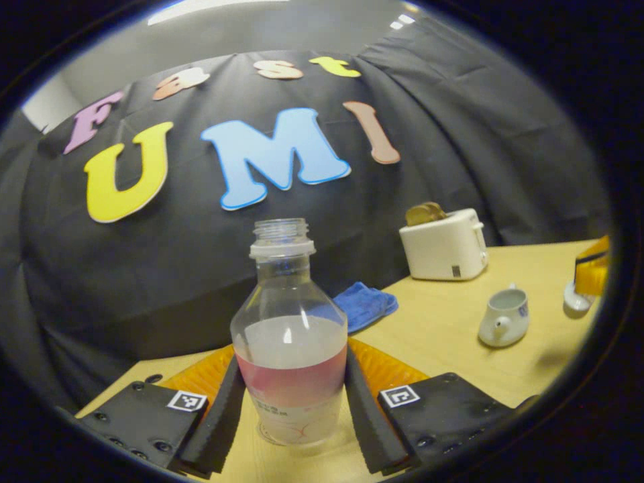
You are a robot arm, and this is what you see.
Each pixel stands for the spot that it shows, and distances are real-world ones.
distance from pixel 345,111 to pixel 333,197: 0.411 m.
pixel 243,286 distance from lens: 0.475 m.
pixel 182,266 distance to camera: 0.430 m.
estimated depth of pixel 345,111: 0.645 m.
